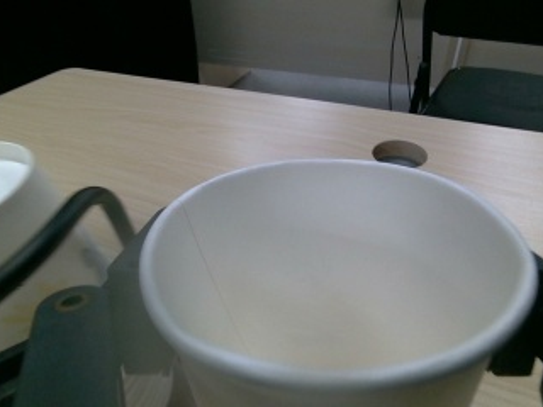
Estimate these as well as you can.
<question>Estimate the distance from the camera to the empty cup @ column 336, row 280. In mm, please. A rough figure will do. Answer in JSON.</question>
<answer>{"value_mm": 110}</answer>
<question>Could you estimate how far the spot at column 518, row 83 is from the camera? In mm, please. A rough figure will do. Answer in JSON.</question>
<answer>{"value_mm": 945}</answer>
<question>what is distance between the spot at column 518, row 83 and the empty cup @ column 336, row 280
In mm, please. A rough figure will do. Answer in JSON.</question>
<answer>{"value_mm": 1099}</answer>
<question>I need the depth offset of the spot at column 401, row 46 relative to the spot at column 189, row 94, please. In mm, please. A rough figure will do. Answer in JSON.</question>
<answer>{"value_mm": 845}</answer>
<question>The spot at column 457, row 248 closer than the spot at column 78, row 311? Answer in JSON.</question>
<answer>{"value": false}</answer>
